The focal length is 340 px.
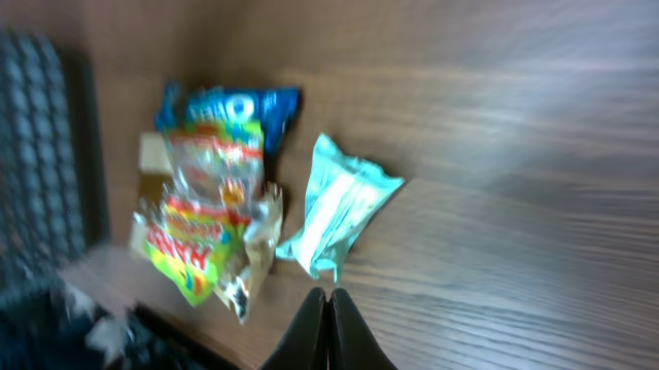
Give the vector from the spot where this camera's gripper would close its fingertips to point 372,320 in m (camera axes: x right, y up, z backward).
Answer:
(0.043, -0.092, -0.214)

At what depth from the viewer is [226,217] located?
304 millimetres

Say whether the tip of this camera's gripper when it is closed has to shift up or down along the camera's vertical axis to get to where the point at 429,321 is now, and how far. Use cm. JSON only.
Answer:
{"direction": "down", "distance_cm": 8.1}

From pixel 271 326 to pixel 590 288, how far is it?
308mm

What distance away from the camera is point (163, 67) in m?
0.414

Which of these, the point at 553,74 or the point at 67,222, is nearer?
the point at 553,74

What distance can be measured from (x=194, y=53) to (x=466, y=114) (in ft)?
1.003

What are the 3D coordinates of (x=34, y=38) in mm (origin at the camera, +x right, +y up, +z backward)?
(-405, 201, -459)

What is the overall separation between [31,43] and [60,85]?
5.9 centimetres

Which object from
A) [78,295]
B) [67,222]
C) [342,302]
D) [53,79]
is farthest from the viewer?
[78,295]

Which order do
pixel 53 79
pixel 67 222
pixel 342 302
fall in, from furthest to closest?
pixel 67 222 > pixel 53 79 > pixel 342 302

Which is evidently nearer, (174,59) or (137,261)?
(174,59)

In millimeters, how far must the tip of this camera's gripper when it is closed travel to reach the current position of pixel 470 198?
185

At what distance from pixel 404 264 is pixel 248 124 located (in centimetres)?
18.1

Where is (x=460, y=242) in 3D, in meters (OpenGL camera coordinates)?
(0.102, -0.045, -0.253)

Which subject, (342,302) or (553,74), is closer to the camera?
(342,302)

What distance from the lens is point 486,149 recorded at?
233 millimetres

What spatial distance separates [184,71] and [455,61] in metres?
0.308

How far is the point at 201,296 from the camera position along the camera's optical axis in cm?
29.0

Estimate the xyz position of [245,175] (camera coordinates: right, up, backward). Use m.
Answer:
(-0.075, 0.008, -0.311)

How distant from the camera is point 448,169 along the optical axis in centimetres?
24.9

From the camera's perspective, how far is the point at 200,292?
28.9 cm

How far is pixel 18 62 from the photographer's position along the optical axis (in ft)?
1.409

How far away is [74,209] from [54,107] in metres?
0.154

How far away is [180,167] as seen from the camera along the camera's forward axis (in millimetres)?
303

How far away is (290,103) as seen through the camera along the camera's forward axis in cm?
29.8

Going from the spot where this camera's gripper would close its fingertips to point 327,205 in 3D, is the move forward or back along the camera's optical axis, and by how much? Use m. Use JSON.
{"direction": "forward", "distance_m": 0.166}
